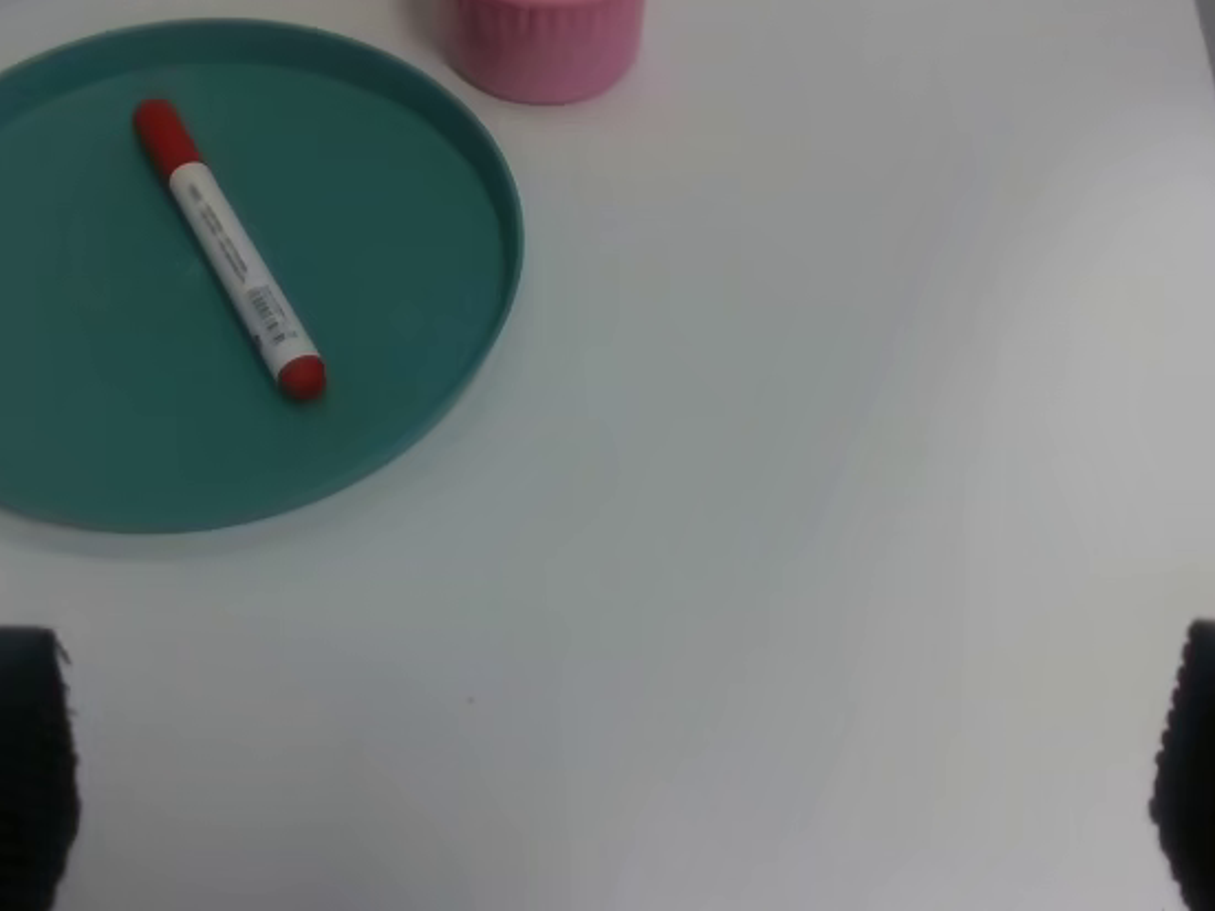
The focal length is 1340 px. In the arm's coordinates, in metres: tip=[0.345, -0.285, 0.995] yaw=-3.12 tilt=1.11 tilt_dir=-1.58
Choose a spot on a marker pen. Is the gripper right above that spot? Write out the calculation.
Marker pen: pixel (228, 250)
Where the gripper would land: below the picture
Error right in the picture ≈ -0.110 m
Error up in the picture ≈ 0.288 m
Picture right, in the arm's axes = (cos(yaw), sin(yaw)) = (cos(-3.12), sin(-3.12)) = (-1.000, -0.022)
Picture up, in the arm's axes = (-sin(yaw), cos(yaw)) = (0.022, -1.000)
Move = error right × picture right + error up × picture up = -0.110 × (-1.000, -0.022) + 0.288 × (0.022, -1.000) = (0.116, -0.286) m
Goal = tip + move = (0.345, -0.285) + (0.116, -0.286) = (0.461, -0.571) m
Length of the move = √(0.116² + (-0.286)²) = 0.309 m
Lined up (within 0.02 m)? 0.309 ≥ 0.02, so no
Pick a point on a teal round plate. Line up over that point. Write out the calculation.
Teal round plate: pixel (426, 325)
Where the gripper would land: below the picture
Error right in the picture ≈ -0.041 m
Error up in the picture ≈ 0.274 m
Picture right, in the arm's axes = (cos(yaw), sin(yaw)) = (cos(-3.12), sin(-3.12)) = (-1.000, -0.022)
Picture up, in the arm's axes = (-sin(yaw), cos(yaw)) = (0.022, -1.000)
Move = error right × picture right + error up × picture up = -0.041 × (-1.000, -0.022) + 0.274 × (0.022, -1.000) = (0.047, -0.273) m
Goal = tip + move = (0.345, -0.285) + (0.047, -0.273) = (0.392, -0.558) m
Length of the move = √(0.047² + (-0.273)²) = 0.277 m
Lined up before the move (within 0.02 m)? 0.277 ≥ 0.02, so no
